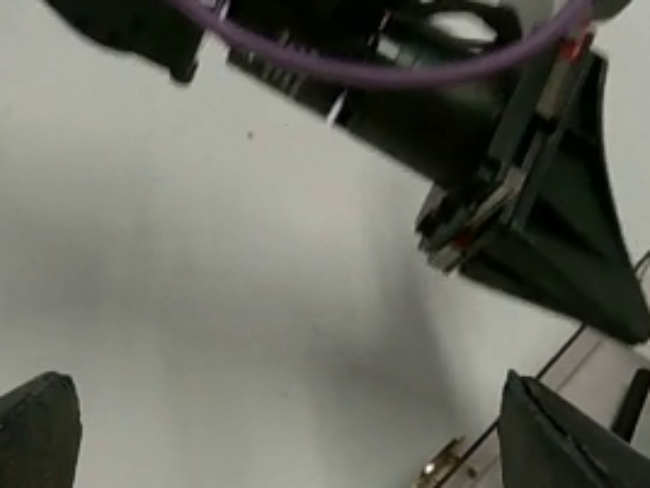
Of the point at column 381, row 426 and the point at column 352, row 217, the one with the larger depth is the point at column 352, row 217.
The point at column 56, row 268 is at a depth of 22.5 inches.
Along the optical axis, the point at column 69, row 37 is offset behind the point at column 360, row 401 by 6.9 inches.
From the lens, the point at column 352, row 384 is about 21.0 inches away.
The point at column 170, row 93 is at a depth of 26.4 inches.
